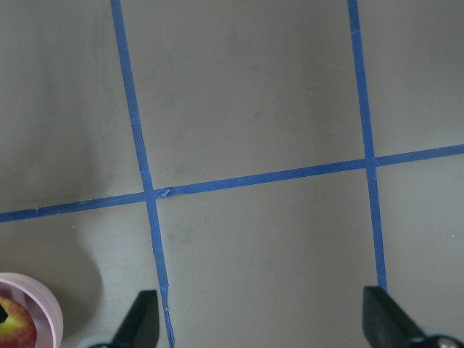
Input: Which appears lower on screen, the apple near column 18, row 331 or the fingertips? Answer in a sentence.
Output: In the 2D image, the apple near column 18, row 331 appears lower than the fingertips.
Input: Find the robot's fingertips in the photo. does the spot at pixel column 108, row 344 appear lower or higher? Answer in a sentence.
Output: In the photo, the spot at pixel column 108, row 344 appears lower than the robot's fingertips.
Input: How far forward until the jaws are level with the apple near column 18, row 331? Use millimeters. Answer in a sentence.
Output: Along the tool axis, the apple near column 18, row 331 sits beyond the tool tip by 138mm.
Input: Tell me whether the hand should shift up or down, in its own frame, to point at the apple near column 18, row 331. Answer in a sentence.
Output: For pointing at the apple near column 18, row 331, the required vertical shift in the gripper's frame is down.
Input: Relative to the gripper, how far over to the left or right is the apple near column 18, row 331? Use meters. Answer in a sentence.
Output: The side-to-side move that centers the gripper on the apple near column 18, row 331 is 0.213m to the left.
